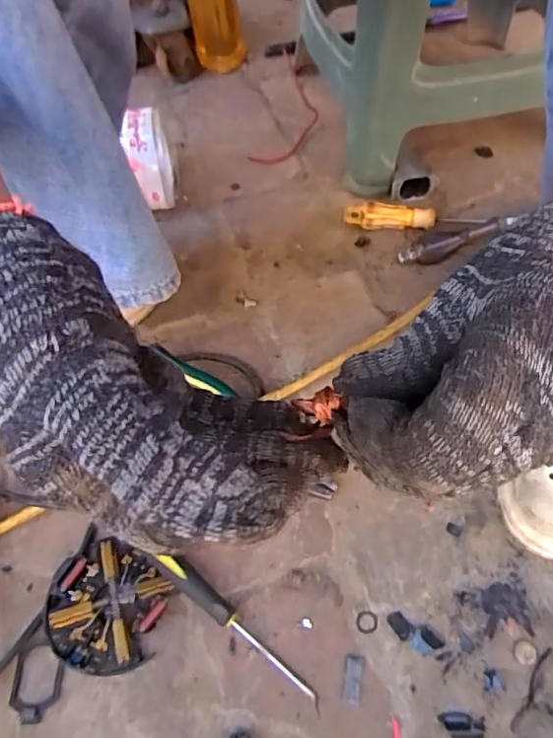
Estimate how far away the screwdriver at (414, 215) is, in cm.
59.0
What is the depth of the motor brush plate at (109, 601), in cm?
37.9
